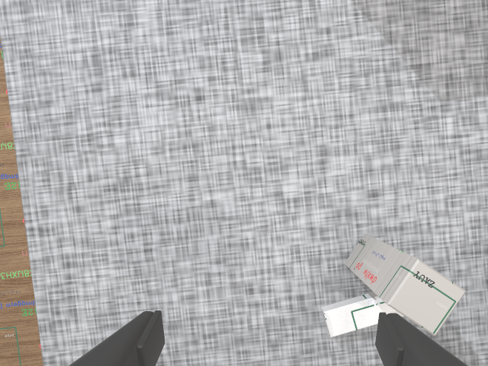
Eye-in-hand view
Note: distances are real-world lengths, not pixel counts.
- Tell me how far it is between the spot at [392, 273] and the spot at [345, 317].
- 7 centimeters.
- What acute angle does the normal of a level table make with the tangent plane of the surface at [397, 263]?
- 0°.
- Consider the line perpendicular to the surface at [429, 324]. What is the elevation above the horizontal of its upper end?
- 90°.
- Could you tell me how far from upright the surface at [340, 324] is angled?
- 90°.
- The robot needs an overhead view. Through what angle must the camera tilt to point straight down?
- 3°.
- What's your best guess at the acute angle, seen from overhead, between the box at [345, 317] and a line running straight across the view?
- 16°.
